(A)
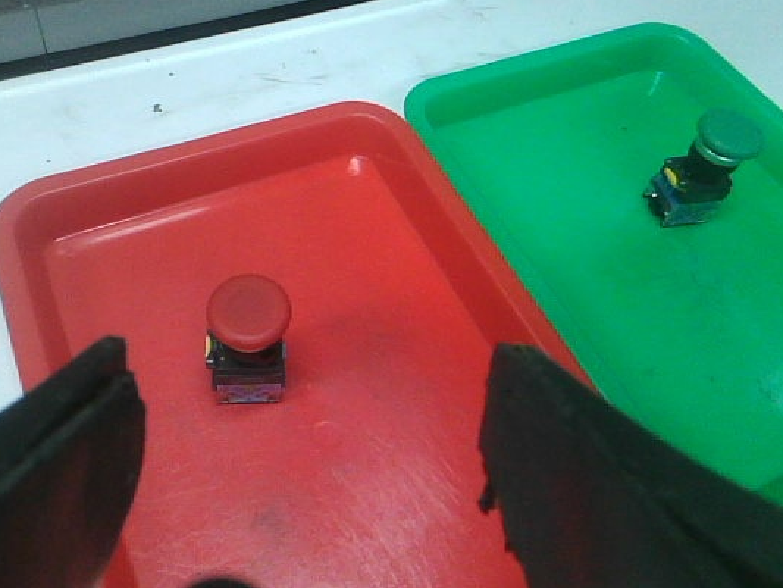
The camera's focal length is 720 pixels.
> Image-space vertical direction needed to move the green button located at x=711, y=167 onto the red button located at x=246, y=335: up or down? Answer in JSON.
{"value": "down"}
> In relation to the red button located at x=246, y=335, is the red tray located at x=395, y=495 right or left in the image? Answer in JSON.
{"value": "right"}
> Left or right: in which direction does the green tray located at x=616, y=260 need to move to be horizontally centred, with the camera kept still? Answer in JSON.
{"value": "left"}
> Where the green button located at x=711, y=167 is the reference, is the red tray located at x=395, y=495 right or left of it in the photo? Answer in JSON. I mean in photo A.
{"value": "left"}
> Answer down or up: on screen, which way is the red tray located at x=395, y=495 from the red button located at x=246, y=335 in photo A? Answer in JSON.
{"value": "down"}
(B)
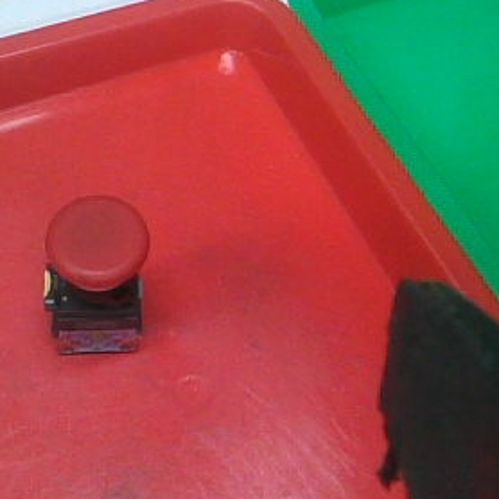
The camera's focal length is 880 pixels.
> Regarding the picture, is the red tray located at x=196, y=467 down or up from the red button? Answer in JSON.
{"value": "down"}
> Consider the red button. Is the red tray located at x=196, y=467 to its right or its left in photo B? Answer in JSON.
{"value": "right"}
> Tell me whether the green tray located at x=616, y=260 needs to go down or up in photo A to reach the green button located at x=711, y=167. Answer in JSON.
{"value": "up"}
